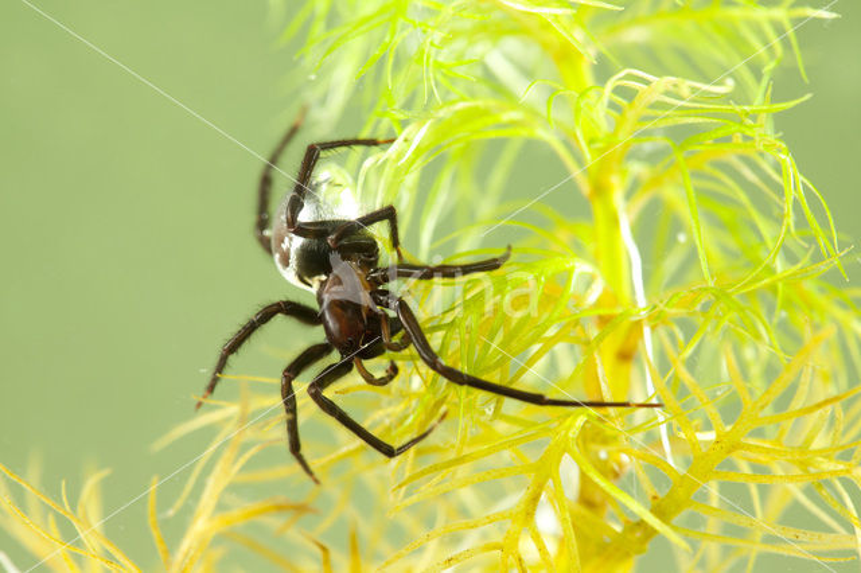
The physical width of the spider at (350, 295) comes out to 20 millimeters.
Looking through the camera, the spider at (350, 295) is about 70 millimeters away.
